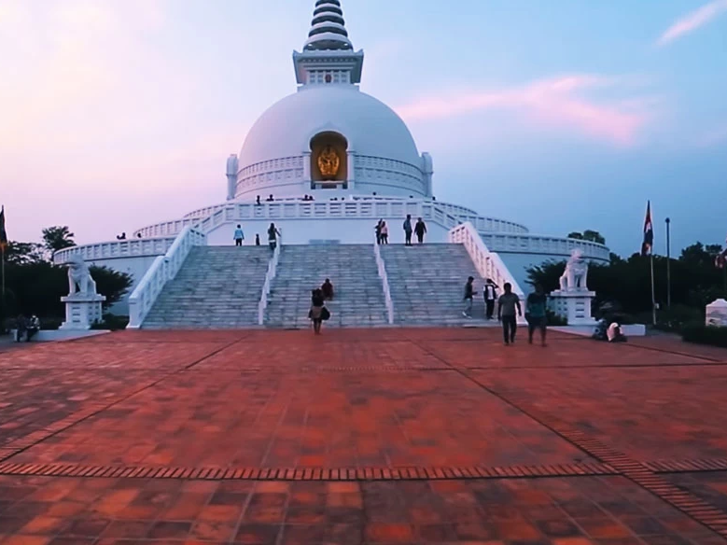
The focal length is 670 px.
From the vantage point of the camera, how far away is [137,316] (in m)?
19.5

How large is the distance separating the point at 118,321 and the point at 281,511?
58.3 ft

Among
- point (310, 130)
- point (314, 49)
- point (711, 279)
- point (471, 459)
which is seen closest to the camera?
point (471, 459)

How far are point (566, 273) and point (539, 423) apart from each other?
46.2 feet

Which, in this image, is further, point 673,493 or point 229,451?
point 229,451

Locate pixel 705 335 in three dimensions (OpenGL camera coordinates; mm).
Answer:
(7494, -1384, -15194)

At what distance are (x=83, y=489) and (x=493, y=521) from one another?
266 cm

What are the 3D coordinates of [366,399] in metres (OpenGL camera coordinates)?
(0.03, -1.44, -7.62)

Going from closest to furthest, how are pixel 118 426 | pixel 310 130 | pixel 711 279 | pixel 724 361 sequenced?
pixel 118 426 < pixel 724 361 < pixel 711 279 < pixel 310 130

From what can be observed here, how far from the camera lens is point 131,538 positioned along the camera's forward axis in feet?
11.8

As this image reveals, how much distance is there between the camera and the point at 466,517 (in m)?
3.95

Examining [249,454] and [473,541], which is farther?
[249,454]

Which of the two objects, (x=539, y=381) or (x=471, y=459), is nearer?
(x=471, y=459)

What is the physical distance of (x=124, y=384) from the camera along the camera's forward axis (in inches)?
346

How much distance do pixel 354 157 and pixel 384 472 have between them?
3762 centimetres

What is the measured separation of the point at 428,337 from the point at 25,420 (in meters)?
10.6

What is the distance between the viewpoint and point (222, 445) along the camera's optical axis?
5.55 meters

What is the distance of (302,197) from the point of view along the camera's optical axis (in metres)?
38.7

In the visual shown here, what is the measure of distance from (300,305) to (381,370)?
449 inches

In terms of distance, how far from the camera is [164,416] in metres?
6.69

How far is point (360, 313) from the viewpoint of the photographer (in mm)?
20583

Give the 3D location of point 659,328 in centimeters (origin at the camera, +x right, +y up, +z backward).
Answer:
(871, -166, -2032)

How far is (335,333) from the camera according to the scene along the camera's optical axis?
1719 cm
